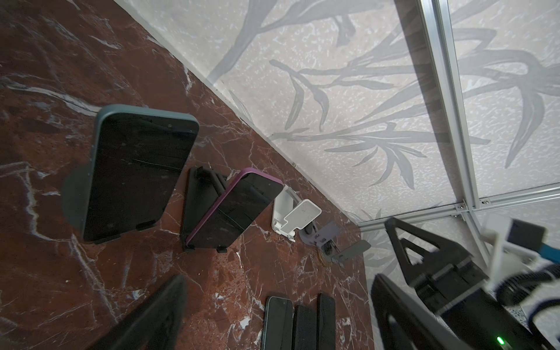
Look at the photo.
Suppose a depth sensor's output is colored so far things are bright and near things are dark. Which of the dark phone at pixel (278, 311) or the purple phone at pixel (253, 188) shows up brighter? the dark phone
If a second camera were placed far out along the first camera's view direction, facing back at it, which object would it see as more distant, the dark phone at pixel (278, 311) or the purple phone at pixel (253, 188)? the purple phone
